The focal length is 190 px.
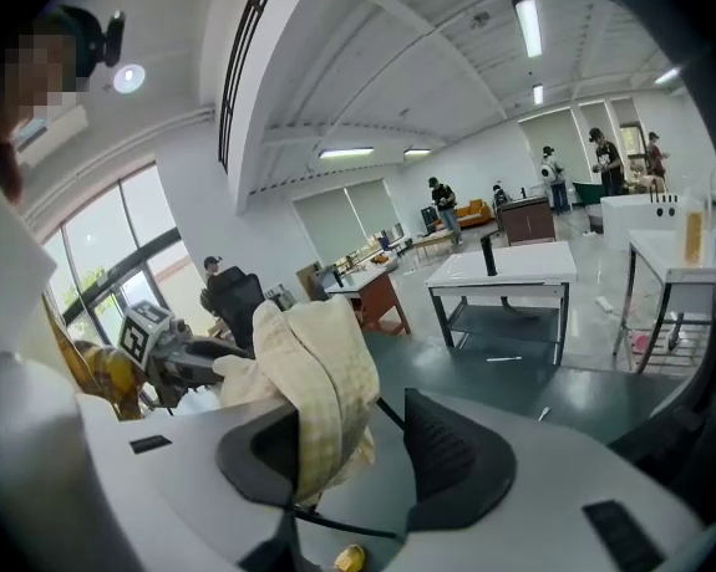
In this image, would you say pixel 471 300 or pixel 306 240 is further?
pixel 306 240

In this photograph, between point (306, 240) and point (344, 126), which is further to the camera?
point (306, 240)

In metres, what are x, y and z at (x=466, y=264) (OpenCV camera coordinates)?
(0.624, -0.132, 0.989)

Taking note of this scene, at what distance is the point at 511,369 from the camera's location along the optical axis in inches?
28.80

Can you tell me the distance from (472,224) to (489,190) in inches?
45.29

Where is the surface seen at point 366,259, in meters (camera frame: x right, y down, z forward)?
(0.252, -0.785, 5.453)

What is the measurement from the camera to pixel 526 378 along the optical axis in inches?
25.19

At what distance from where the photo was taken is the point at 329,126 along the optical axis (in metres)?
2.427

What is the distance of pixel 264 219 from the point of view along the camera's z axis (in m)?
3.758

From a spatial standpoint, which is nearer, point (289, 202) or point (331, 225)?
point (289, 202)

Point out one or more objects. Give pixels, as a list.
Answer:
- yellow shoe [349,560]

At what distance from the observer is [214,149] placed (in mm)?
3038

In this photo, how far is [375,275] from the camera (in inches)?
67.42

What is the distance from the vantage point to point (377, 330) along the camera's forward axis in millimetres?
1728

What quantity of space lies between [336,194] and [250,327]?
4434mm

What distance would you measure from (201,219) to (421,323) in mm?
4318

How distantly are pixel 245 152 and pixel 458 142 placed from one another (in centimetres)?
551.4

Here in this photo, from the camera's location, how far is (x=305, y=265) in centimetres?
427.3
